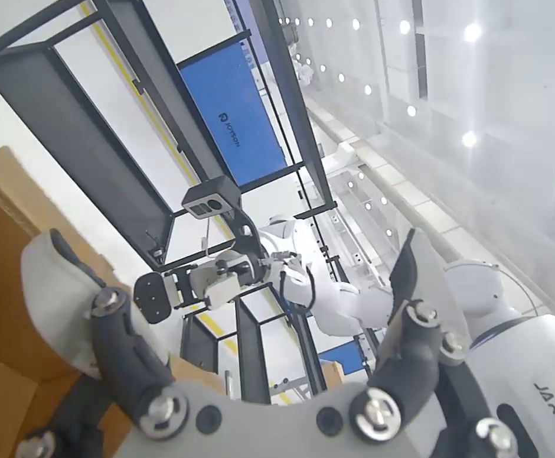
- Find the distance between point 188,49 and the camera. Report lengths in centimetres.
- Estimated at 233.0 centimetres.
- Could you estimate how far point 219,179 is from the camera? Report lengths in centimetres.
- About 32.1 centimetres from the camera.
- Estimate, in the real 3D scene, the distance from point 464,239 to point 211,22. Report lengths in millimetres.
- About 4777 millimetres, straight-line.
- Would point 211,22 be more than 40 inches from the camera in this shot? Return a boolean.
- True
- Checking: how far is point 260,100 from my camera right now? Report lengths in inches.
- Roughly 104.8 inches.
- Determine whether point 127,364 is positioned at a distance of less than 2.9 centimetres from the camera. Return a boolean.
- False
